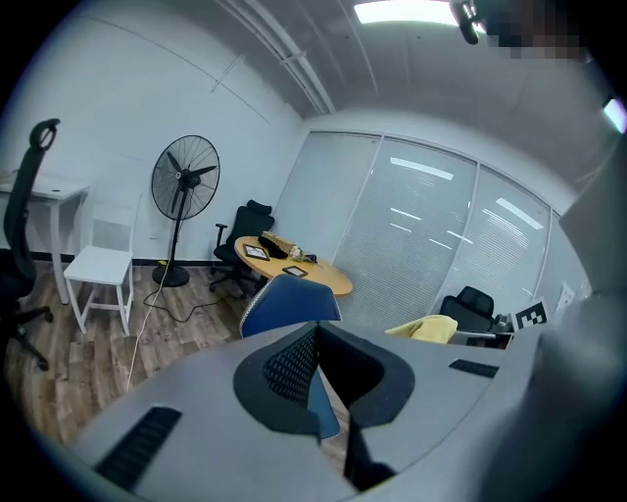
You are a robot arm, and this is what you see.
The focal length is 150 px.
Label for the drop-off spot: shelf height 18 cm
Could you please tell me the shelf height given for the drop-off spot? 18 cm
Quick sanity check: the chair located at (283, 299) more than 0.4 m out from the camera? yes
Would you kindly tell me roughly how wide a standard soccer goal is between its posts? About 7.3 metres.
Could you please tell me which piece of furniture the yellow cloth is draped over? A chair.
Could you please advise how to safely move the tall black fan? Unplug it, then hold its pole.
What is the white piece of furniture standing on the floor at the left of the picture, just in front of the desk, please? It is a white chair.
